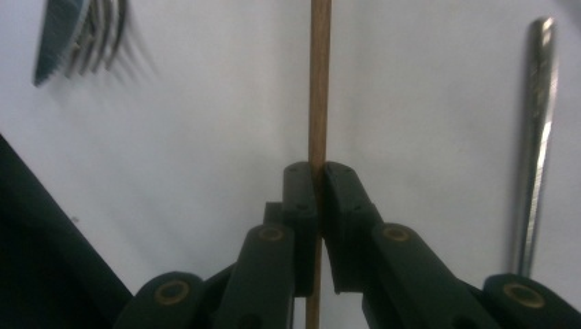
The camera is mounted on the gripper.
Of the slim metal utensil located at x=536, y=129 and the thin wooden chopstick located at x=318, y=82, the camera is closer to the thin wooden chopstick.
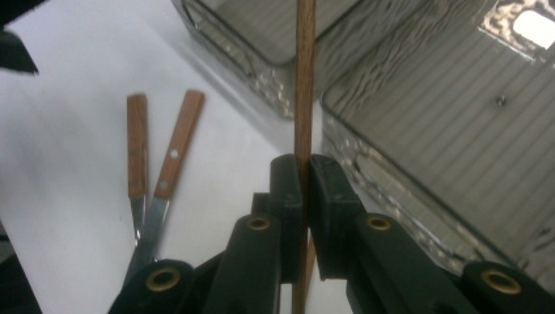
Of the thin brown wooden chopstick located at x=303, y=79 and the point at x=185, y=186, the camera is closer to the thin brown wooden chopstick located at x=303, y=79.
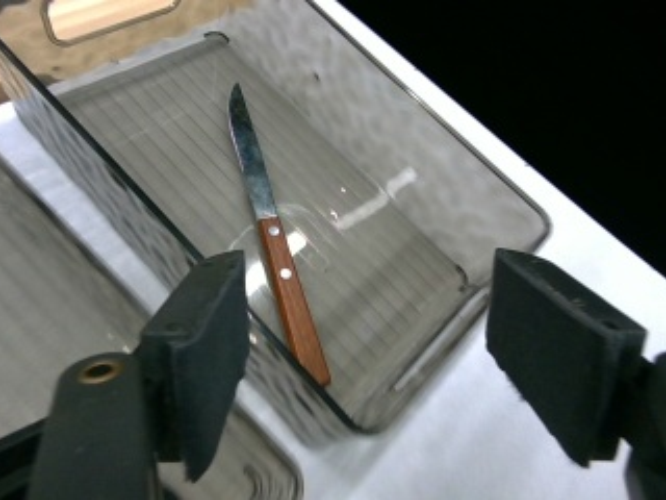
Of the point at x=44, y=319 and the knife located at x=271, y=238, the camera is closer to the point at x=44, y=319.
